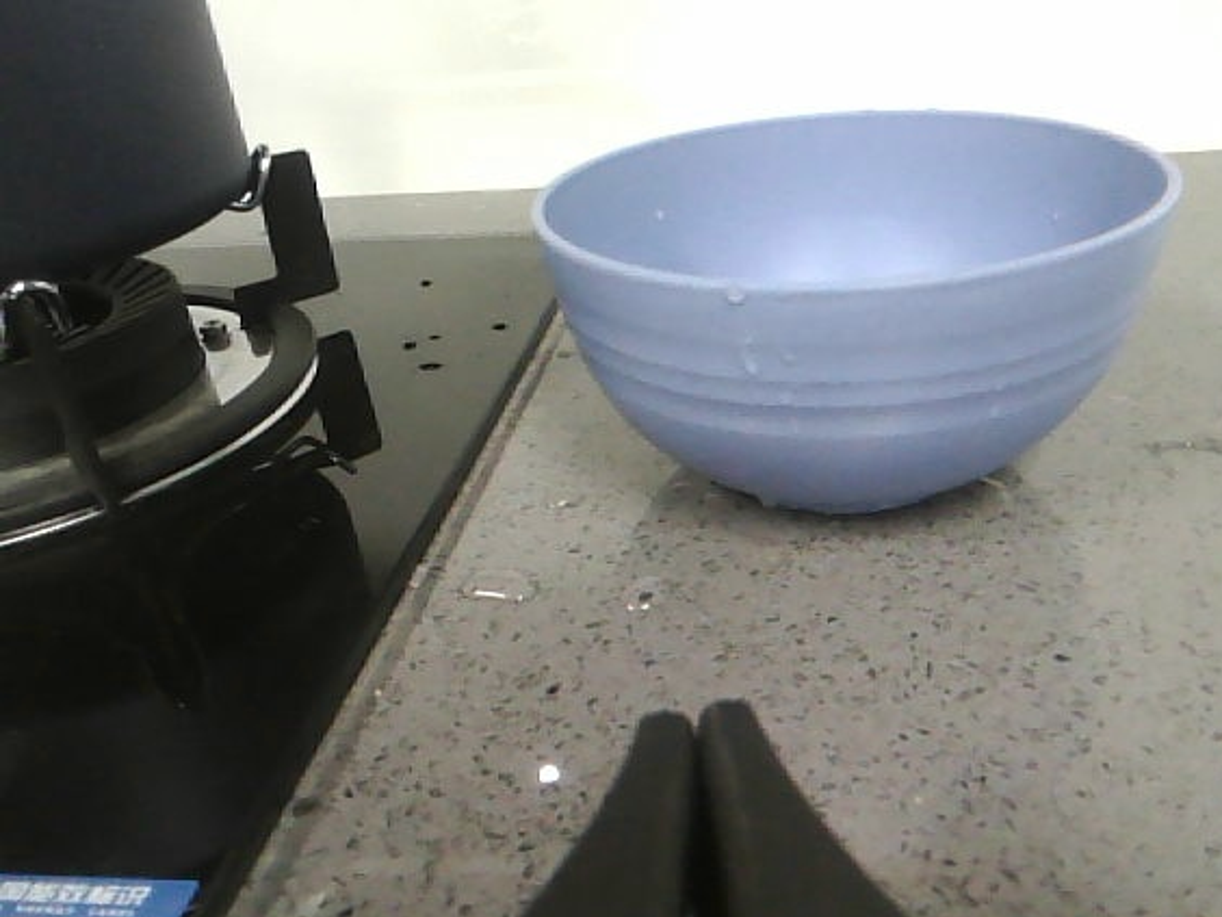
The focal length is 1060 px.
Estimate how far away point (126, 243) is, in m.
0.262
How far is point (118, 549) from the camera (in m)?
0.259
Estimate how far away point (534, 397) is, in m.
0.335
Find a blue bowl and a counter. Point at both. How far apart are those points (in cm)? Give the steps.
Blue bowl: pixel (867, 304), depth ≈ 19.0 cm
Counter: pixel (1041, 716), depth ≈ 19.7 cm
Offset in the image plane ≈ 8.2 cm
Depth offset = 19.7 - 19.0 = 0.7 cm
Total distance = √(offset in the image plane² + depth offset²) = √(8.2² + 0.7²) = 8.2 cm
